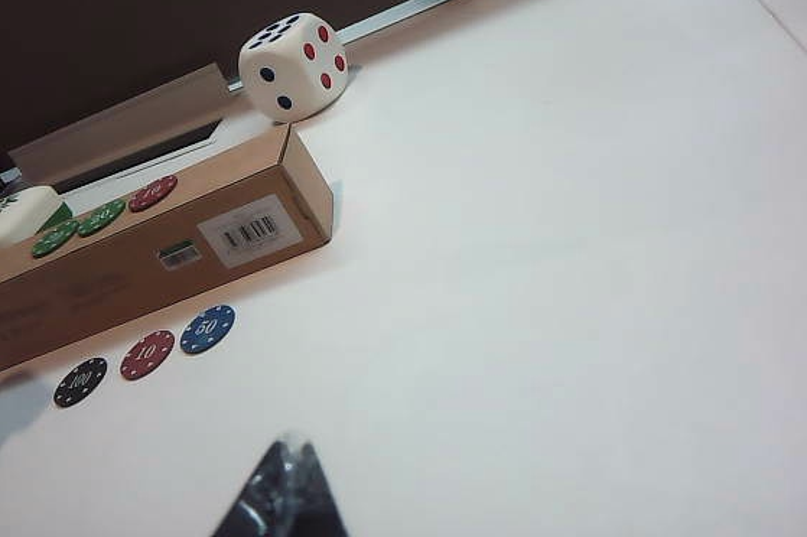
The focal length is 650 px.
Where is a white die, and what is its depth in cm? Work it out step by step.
Position in the image: (295, 64)
Endpoints: (248, 96), (340, 41)
Apparent size = sqrt((340 - 248)^2 + (96 - 41)^2) = 107 px
Real size ≈ 10.9 cm
Depth = focal length * real size / apparent size = 650 * 10.9 / 107 = 66.2 cm
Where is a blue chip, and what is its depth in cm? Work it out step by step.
Position in the image: (208, 328)
Endpoints: (182, 351), (232, 309)
Apparent size = sqrt((232 - 182)^2 + (351 - 309)^2) = 65 px
Real size ≈ 3.9 cm
Depth = focal length * real size / apparent size = 650 * 3.9 / 65 = 39.0 cm
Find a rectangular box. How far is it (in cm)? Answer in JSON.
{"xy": [101, 285], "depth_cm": 46.1}
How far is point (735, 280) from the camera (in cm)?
26.5
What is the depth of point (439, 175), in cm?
44.0
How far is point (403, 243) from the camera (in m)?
0.396
